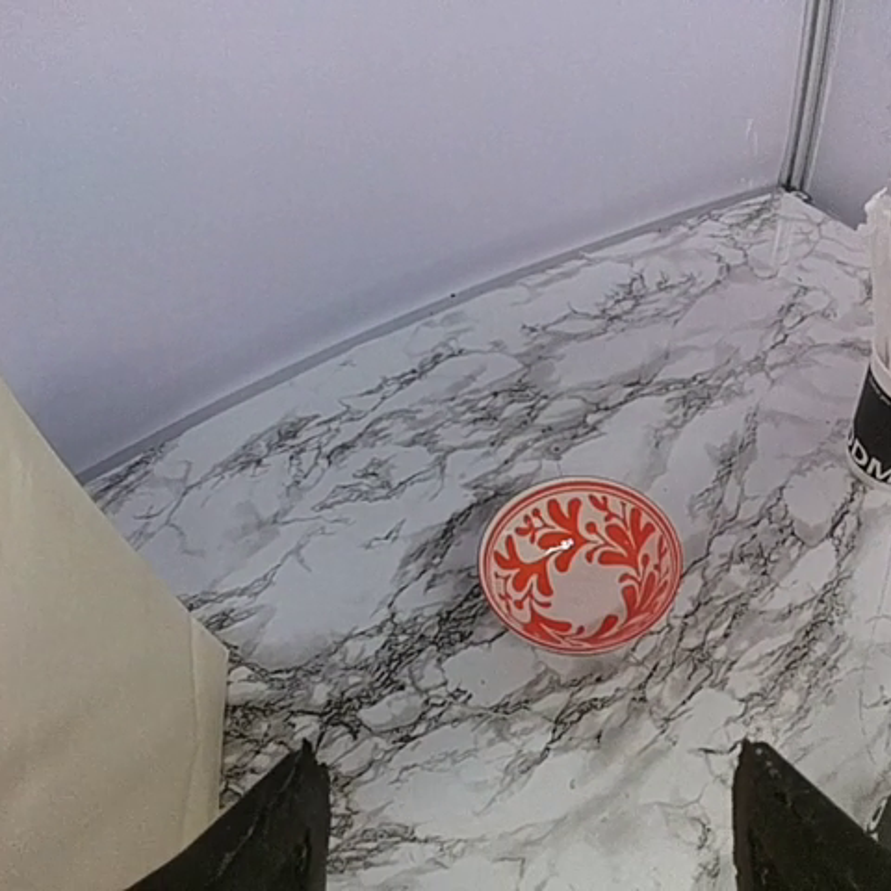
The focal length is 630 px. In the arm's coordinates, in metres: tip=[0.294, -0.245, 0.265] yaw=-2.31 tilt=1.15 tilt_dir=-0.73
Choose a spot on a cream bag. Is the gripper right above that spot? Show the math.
Cream bag: at (73, 682)
Where the gripper would land: (549, 872)
Gap right in the image: about -0.193 m
Gap up in the image: about 0.044 m
Image right, in the arm's axes = (cos(yaw), sin(yaw)) = (cos(-2.31), sin(-2.31)) = (-0.674, -0.739)
Image up, in the arm's axes = (-sin(yaw), cos(yaw)) = (0.739, -0.674)
Move = gap right * image right + gap up * image up = -0.193 * (-0.674, -0.739) + 0.044 * (0.739, -0.674) = (0.163, 0.113) m
New position = tip + move = (0.294, -0.245) + (0.163, 0.113) = (0.457, -0.132) m
Distance to move = sqrt(0.163^2 + 0.113^2) = 0.198 m
Lined up (within 0.02 m)? 0.198 >= 0.02, so no
